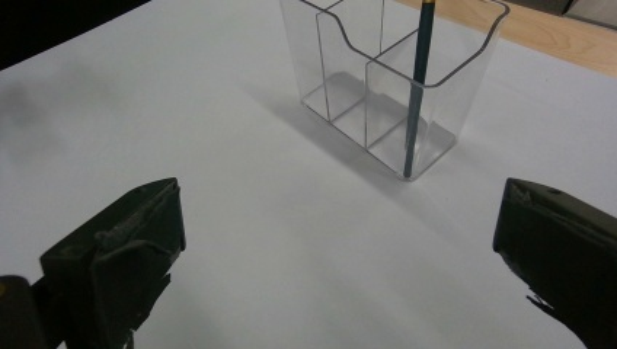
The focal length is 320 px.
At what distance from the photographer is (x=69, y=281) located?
54 mm

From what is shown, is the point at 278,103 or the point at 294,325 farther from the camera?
the point at 278,103

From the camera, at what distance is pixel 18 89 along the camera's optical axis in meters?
0.36

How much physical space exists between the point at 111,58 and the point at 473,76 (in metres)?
0.39

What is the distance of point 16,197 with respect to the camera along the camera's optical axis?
267 millimetres

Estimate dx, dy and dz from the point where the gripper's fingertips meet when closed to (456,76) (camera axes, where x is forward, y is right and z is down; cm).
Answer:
(4.8, 6.7, -5.6)

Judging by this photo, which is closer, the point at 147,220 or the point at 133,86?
the point at 147,220

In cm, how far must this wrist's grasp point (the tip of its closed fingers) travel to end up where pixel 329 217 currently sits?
10.7

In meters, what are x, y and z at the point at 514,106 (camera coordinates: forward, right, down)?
(0.252, 0.165, -0.054)

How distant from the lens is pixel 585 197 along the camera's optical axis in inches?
7.95

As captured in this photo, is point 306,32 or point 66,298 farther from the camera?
point 306,32

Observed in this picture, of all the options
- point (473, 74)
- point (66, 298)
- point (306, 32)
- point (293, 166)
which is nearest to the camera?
point (66, 298)

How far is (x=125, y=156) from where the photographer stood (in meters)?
0.28

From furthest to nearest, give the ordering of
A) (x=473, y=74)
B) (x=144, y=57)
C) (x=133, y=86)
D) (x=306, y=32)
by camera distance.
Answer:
(x=144, y=57), (x=133, y=86), (x=306, y=32), (x=473, y=74)

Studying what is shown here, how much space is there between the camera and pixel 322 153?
25.0 centimetres

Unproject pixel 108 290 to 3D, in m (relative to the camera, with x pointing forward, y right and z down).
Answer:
(0.058, -0.037, 0.021)

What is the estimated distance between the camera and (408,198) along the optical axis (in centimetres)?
21.8

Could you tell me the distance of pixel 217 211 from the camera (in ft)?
0.76

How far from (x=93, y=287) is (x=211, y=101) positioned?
27.2 cm

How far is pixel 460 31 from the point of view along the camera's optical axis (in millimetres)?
185

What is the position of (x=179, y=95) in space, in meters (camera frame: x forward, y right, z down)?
(0.317, -0.129, -0.079)

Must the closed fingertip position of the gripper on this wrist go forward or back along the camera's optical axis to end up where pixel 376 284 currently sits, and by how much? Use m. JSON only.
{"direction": "forward", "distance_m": 0.076}

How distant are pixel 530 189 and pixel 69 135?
36.6cm

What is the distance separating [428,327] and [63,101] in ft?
1.32

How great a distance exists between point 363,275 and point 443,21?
162mm

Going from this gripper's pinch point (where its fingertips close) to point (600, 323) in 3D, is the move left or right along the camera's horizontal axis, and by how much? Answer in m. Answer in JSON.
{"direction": "right", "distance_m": 0.049}

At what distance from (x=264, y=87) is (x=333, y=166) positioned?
118mm
